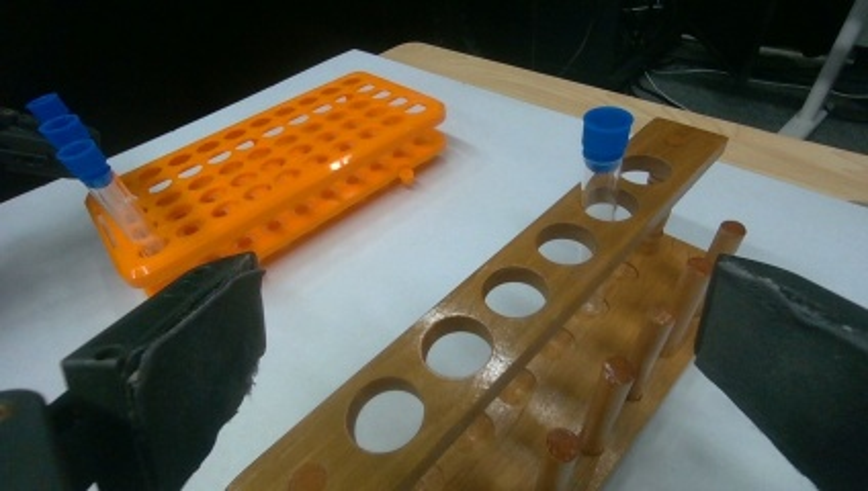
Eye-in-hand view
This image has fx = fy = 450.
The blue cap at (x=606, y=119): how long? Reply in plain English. 0.9 inches or so.
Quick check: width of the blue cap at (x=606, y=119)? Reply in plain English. Around 0.6 inches across.
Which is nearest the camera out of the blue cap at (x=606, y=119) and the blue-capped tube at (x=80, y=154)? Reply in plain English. Pretty sure it's the blue cap.
